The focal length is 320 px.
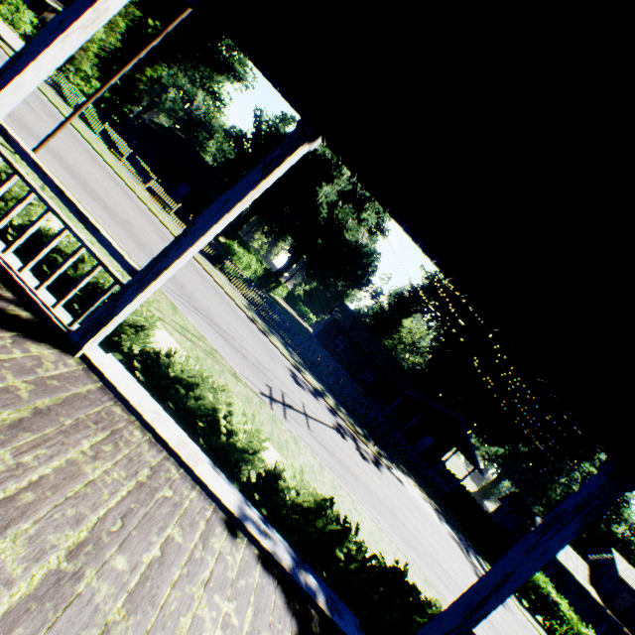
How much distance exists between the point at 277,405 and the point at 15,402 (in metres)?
8.97

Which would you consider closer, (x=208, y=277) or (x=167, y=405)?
(x=167, y=405)

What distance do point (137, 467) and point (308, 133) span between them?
3.66 metres

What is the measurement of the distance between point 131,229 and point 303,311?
2072 inches

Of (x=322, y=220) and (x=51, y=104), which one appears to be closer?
(x=51, y=104)

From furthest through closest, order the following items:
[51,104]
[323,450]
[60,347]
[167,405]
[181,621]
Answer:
1. [51,104]
2. [323,450]
3. [167,405]
4. [60,347]
5. [181,621]

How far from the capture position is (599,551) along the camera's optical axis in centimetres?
3988

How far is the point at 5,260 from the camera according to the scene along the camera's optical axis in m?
3.36

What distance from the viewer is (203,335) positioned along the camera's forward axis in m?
9.85

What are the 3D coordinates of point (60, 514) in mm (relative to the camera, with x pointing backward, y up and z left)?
(-2129, -1321, 1726)

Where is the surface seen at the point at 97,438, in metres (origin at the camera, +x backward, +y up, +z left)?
(-2.81, -1.07, 1.95)

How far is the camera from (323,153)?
4097 centimetres

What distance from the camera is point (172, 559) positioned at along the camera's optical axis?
8.34 ft

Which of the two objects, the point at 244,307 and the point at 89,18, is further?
the point at 244,307

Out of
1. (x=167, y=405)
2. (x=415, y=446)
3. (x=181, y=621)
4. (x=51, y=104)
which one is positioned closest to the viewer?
(x=181, y=621)

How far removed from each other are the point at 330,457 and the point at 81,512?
403 inches

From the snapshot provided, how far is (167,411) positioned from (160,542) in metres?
3.15

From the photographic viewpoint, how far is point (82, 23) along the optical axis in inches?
131

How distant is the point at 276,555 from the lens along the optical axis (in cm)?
345

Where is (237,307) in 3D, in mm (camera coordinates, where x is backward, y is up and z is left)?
(-18531, 608, 4662)

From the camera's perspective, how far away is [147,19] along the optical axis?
43.1 meters

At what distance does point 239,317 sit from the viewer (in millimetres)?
16656

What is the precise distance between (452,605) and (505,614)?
60.2 feet
